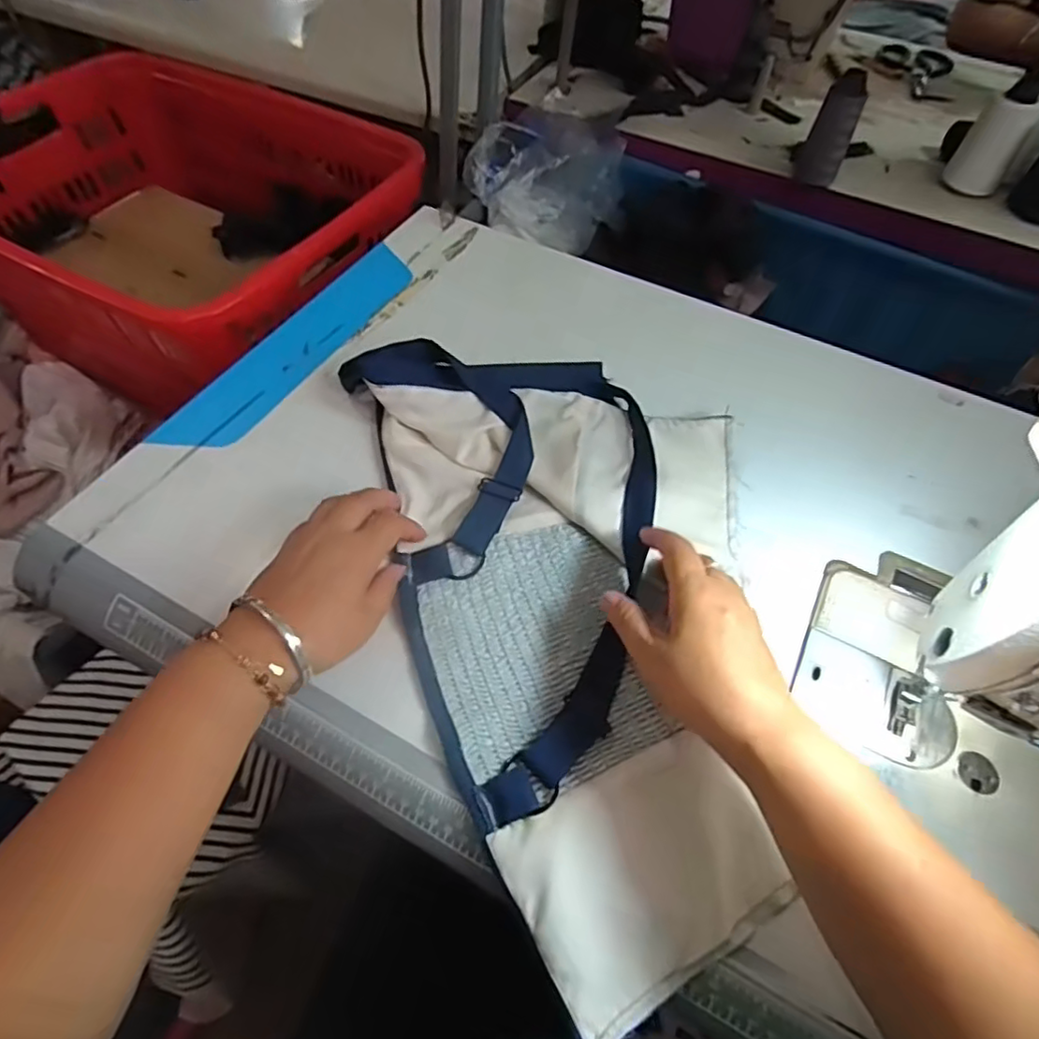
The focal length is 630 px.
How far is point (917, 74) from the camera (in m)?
0.907
